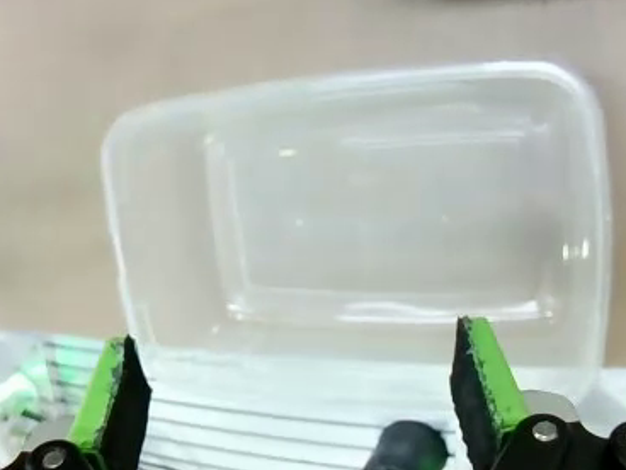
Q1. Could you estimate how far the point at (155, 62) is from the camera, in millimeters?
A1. I'd say 502 millimeters.

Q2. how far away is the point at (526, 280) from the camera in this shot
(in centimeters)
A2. Looks like 43.1 centimeters.

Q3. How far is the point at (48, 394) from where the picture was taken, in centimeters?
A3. 85.1 centimeters or so.

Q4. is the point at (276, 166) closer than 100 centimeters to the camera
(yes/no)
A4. Yes

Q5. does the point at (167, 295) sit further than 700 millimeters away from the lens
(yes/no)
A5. No

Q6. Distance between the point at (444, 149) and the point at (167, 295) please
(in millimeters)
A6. I'd say 244 millimeters.

